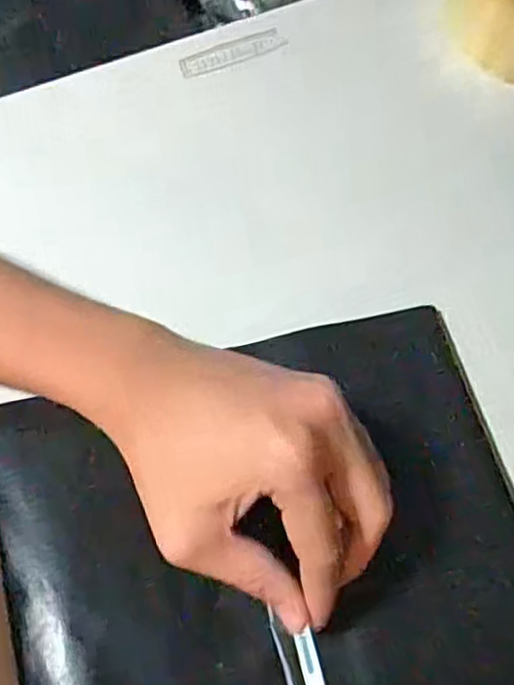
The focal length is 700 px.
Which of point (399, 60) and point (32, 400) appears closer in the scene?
point (32, 400)

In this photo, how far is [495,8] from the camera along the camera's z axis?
466mm

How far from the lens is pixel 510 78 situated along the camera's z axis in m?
0.493

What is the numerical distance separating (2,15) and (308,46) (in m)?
0.649

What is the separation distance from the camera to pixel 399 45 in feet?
1.623

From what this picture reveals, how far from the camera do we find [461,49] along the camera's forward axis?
0.486m

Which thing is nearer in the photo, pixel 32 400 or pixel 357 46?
pixel 32 400

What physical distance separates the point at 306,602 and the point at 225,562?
3.8 cm

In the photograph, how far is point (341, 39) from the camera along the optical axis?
496 millimetres

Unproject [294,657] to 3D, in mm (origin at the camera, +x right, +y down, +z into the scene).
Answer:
(17, 141, 306)

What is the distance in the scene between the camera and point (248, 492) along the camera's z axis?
26.7cm

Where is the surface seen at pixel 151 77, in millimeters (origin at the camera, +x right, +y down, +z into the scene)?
(-69, -173, 463)

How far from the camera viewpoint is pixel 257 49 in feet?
1.604

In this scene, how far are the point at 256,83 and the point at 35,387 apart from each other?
27.1 cm

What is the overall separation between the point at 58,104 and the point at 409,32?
246mm

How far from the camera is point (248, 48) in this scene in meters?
0.488

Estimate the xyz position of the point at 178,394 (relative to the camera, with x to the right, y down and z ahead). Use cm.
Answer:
(-3.3, 2.2, 29.0)

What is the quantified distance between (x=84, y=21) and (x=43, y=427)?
78.2cm

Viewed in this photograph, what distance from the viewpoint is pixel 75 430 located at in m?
0.353

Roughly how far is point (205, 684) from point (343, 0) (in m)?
0.450
